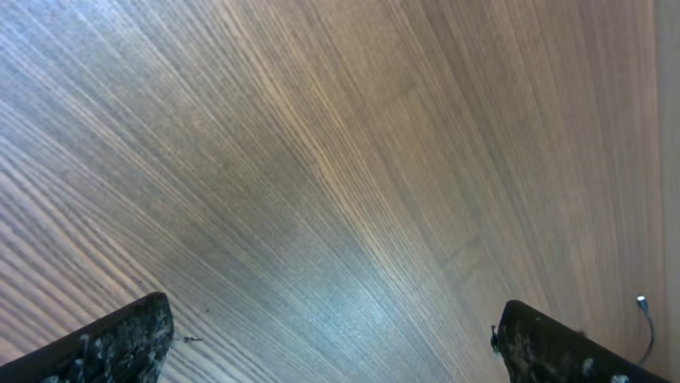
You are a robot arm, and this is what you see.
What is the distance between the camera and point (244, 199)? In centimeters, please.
about 22.6 centimeters
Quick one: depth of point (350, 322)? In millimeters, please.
about 296 millimeters
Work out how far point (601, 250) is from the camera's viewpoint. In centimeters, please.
about 44.5 centimeters
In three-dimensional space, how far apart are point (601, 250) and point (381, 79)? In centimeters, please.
about 40.3 centimeters
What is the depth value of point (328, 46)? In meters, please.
about 0.220 meters
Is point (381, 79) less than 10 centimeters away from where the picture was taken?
no
